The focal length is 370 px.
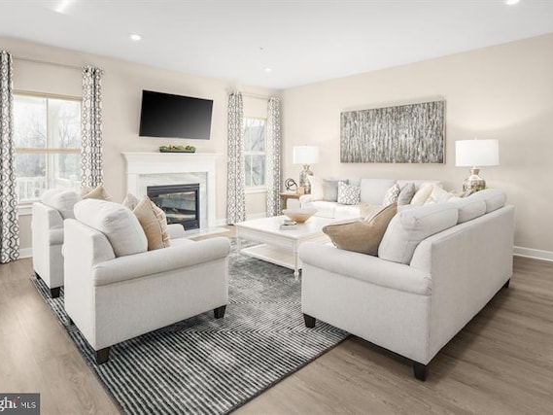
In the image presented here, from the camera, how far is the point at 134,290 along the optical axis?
7.36 feet

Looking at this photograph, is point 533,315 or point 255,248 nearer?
point 533,315

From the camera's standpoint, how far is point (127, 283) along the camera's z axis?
2.21 meters

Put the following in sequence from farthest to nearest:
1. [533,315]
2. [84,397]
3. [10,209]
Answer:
[10,209] > [533,315] > [84,397]

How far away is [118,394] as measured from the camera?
6.19 ft

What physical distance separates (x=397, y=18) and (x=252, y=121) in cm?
394

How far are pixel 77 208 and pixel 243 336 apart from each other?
4.76 feet

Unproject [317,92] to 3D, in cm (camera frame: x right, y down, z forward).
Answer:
(77, -215, 684)

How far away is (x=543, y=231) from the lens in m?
4.42

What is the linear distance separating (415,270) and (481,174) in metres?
3.62

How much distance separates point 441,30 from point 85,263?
14.0 ft

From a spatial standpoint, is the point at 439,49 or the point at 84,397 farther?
the point at 439,49

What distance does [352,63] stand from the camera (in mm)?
5494

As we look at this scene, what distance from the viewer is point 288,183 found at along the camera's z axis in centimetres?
736

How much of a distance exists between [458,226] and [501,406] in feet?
3.34

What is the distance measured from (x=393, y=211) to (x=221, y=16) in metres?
2.77

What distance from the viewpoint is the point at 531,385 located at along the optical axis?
76.5 inches

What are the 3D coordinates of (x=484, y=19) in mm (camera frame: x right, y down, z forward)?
(2194, -1978, 3820)

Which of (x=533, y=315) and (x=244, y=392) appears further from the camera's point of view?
(x=533, y=315)

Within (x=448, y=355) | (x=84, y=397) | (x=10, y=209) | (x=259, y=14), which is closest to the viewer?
(x=84, y=397)

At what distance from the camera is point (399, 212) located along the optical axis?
2121 mm

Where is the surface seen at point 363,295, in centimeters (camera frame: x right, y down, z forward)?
(52, 53, 218)

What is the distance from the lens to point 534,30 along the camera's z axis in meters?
4.13
